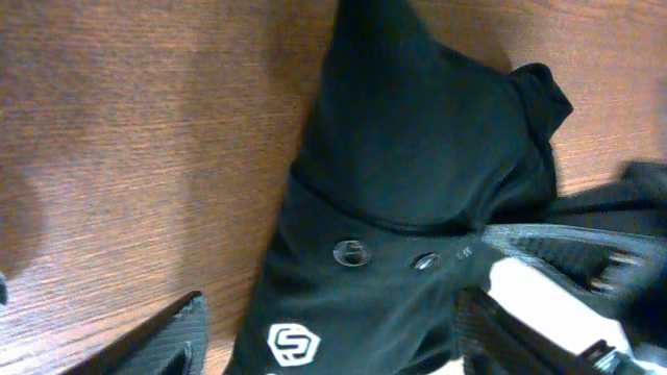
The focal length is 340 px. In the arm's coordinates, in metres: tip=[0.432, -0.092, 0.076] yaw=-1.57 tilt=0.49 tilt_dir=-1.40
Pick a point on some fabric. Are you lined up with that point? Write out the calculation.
Fabric: pixel (422, 166)
Going straight down, the gripper lands at: (250, 198)
Gap right in the picture ≈ 0.069 m
Gap up in the picture ≈ 0.019 m
Picture right, in the arm's axes = (cos(yaw), sin(yaw)) = (cos(-1.57), sin(-1.57)) = (0.001, -1.000)
Picture up, in the arm's axes = (-sin(yaw), cos(yaw)) = (1.000, 0.001)
Move = gap right × picture right + gap up × picture up = 0.069 × (0.001, -1.000) + 0.019 × (1.000, 0.001) = (0.019, -0.069) m
New position = tip + move = (0.432, -0.092) + (0.019, -0.069) = (0.451, -0.161) m
Length of the move = √(0.019² + (-0.069)²) = 0.072 m
Lined up (within 0.02 m)? 0.072 ≥ 0.02, so no
